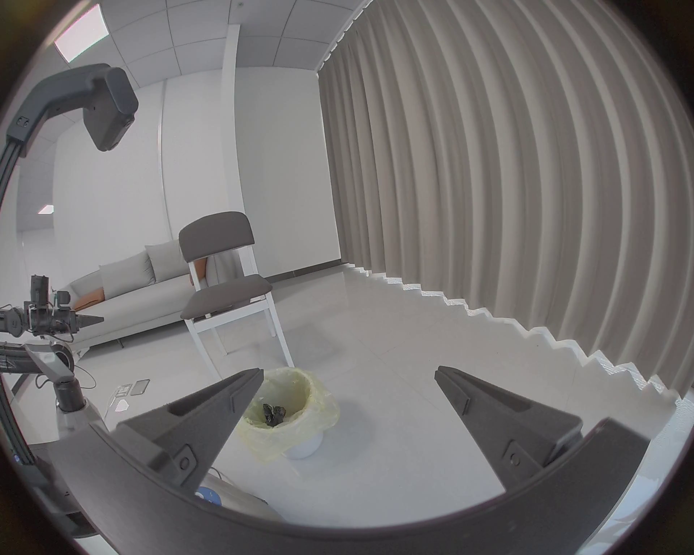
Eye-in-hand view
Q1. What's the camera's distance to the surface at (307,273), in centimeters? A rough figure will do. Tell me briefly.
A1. The camera sees the surface at (307,273) at a depth of 221 cm.

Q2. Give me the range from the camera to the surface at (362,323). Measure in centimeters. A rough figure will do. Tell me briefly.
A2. The camera is separated from the surface at (362,323) by 118 cm.

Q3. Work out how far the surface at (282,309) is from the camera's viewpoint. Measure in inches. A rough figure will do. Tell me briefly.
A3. Looking through the camera, the surface at (282,309) is about 55 in away.

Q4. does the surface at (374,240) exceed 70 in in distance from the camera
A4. nope

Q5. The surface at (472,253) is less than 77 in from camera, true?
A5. yep

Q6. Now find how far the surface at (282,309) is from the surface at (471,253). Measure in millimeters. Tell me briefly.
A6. The Euclidean distance from the surface at (471,253) to the surface at (282,309) measures 1325 mm.

